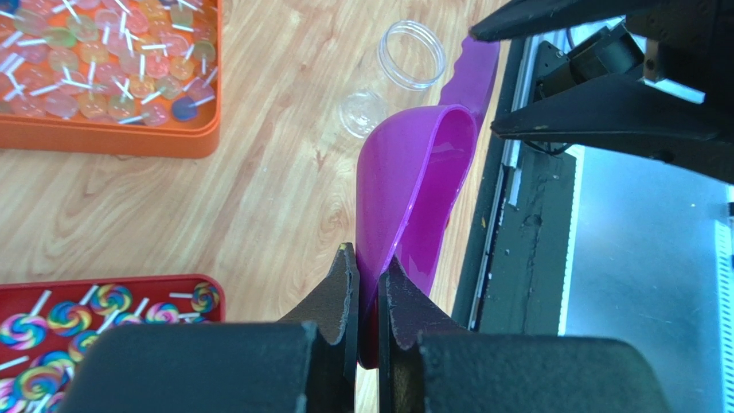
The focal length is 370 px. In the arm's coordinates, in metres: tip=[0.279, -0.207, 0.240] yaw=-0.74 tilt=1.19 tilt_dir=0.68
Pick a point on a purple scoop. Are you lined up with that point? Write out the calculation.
Purple scoop: pixel (413, 172)
Spot straight below the gripper: (285, 293)
Gap right in the image ≈ 0.000 m
Gap up in the image ≈ 0.022 m
Image right, in the arm's axes = (cos(yaw), sin(yaw)) = (cos(-0.74), sin(-0.74)) = (0.738, -0.674)
Image up, in the arm's axes = (-sin(yaw), cos(yaw)) = (0.674, 0.738)
Move = gap right × image right + gap up × image up = 0.000 × (0.738, -0.674) + 0.022 × (0.674, 0.738) = (0.015, 0.016) m
Target = tip + move = (0.279, -0.207) + (0.015, 0.016) = (0.294, -0.191) m
Distance to move = √(0.015² + 0.016²) = 0.022 m
Lined up (within 0.02 m)? 0.022 ≥ 0.02, so no
